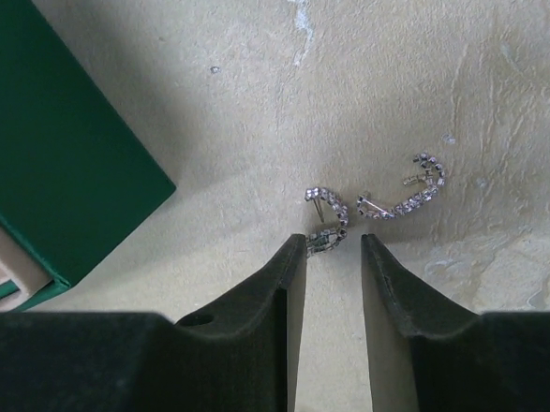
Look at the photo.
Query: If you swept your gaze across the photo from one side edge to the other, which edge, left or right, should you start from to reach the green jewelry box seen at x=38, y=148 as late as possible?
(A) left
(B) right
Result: (B)
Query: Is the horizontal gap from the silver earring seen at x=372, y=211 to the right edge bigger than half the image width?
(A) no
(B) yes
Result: (A)
